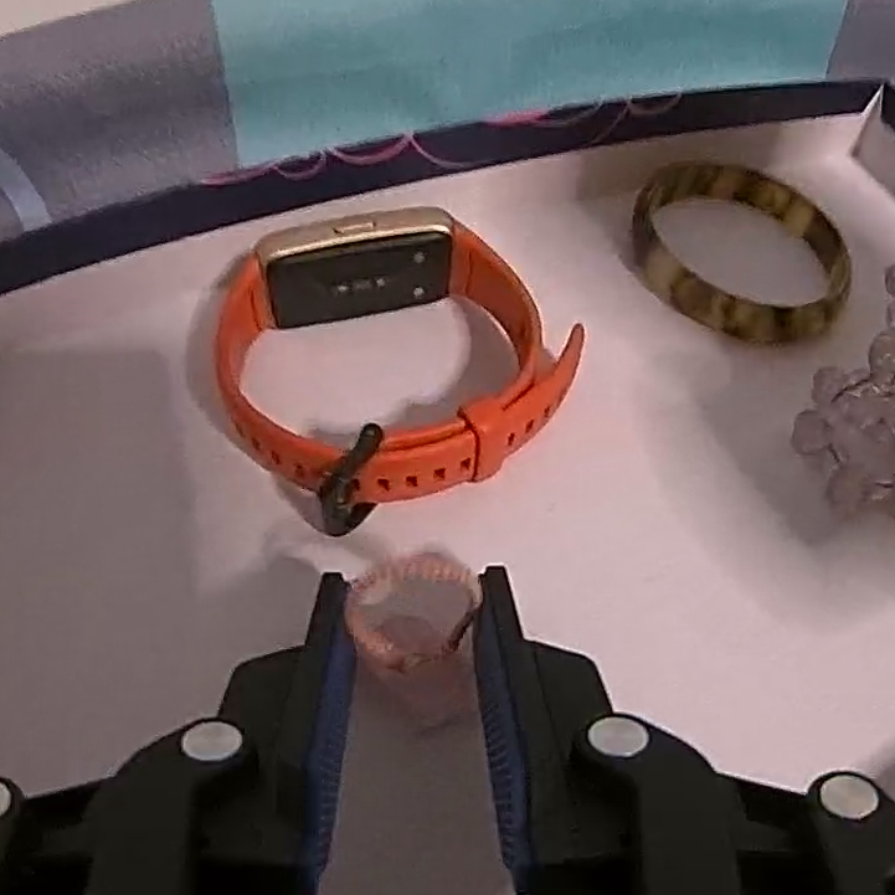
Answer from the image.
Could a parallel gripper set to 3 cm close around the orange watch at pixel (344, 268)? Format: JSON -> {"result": false}
